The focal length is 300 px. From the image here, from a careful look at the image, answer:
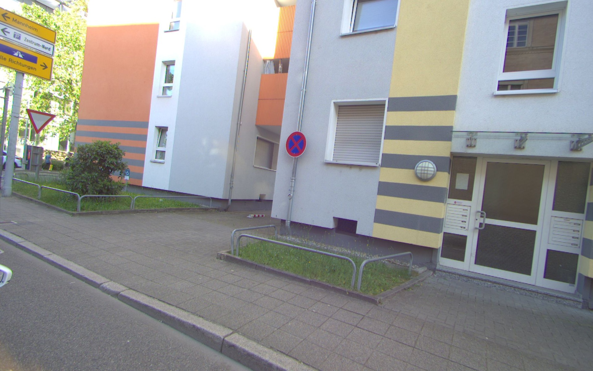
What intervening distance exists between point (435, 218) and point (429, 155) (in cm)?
115

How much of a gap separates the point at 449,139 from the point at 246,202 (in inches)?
377

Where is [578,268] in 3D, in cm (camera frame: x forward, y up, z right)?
(499, -118, 459)

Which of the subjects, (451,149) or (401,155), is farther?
(401,155)

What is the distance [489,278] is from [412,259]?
4.37 ft

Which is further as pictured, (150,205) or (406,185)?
(150,205)

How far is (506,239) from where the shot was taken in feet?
18.1

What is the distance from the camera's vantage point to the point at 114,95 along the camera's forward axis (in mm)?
14804

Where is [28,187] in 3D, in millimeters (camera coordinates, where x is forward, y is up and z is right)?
(10477, 195, -9267)

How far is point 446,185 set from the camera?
5.67 m

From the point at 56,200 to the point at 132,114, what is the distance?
646 cm

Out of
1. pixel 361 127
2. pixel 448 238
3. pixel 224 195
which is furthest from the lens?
pixel 224 195

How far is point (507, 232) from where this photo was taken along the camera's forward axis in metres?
5.53

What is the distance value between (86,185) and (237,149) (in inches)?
208

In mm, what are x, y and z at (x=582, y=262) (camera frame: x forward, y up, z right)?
(5002, -1084, 4671)

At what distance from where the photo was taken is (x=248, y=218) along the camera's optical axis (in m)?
11.4

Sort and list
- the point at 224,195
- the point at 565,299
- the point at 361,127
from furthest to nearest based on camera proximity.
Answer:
the point at 224,195 > the point at 361,127 > the point at 565,299

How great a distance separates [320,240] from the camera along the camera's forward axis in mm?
7078

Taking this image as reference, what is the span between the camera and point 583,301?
187 inches

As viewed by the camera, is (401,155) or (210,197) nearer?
(401,155)

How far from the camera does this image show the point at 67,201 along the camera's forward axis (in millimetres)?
8968

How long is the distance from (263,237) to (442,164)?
4414 mm

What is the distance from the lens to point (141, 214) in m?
9.29
